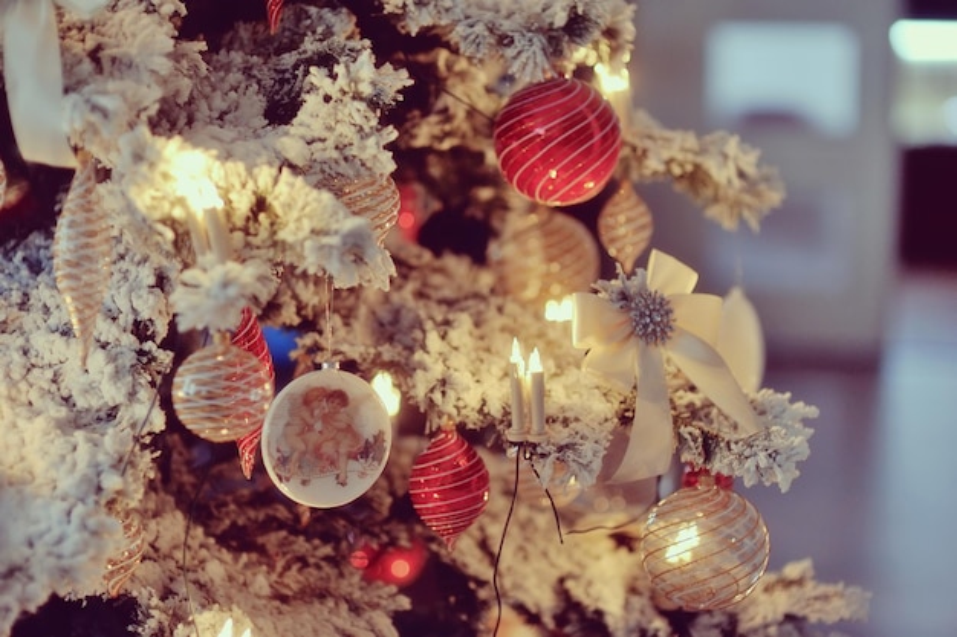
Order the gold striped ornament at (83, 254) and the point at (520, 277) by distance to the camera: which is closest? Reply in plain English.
The closer one is the gold striped ornament at (83, 254).
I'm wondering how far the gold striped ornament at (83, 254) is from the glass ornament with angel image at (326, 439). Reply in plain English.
My estimate is 174 mm.
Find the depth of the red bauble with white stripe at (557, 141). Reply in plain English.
1015 mm from the camera.
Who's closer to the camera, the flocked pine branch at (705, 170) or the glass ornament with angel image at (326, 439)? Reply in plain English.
The glass ornament with angel image is closest.
